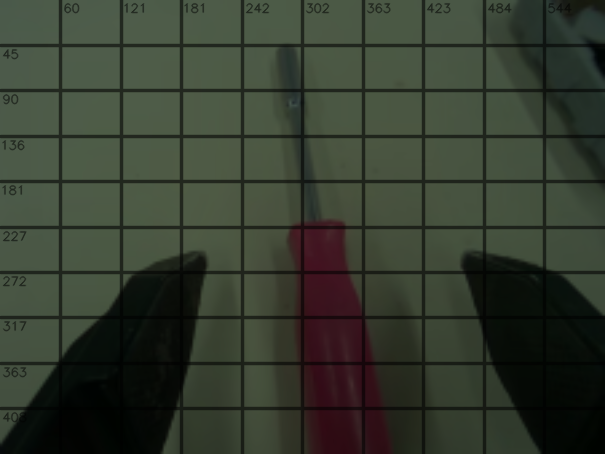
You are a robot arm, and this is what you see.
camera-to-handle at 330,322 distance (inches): 4
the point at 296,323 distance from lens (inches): 4
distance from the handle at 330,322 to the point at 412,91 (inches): 4
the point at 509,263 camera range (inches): 3
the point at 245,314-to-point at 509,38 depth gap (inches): 2
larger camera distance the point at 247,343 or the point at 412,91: point at 412,91
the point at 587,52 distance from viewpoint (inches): 6
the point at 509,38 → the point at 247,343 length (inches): 7
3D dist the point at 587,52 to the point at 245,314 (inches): 7
